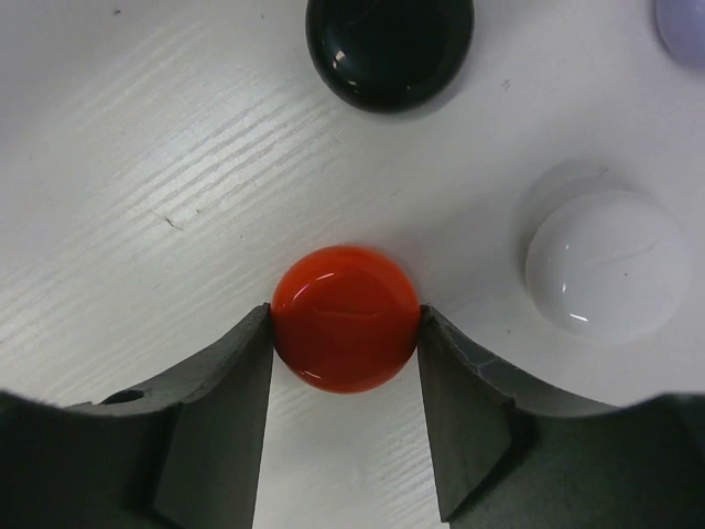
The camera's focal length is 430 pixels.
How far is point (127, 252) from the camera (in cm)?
14.8
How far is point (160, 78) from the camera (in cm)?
13.8
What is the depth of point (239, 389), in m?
0.098
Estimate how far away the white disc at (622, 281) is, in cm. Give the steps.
Physical size: about 4.8 cm
Edges: (553, 212), (664, 323)
Size in pixels = sqrt((664 - 553)^2 + (323 - 212)^2) = 157 px
Distance = focal length * physical size / size in pixels = 430 * 4.8 / 157 = 13.1 cm
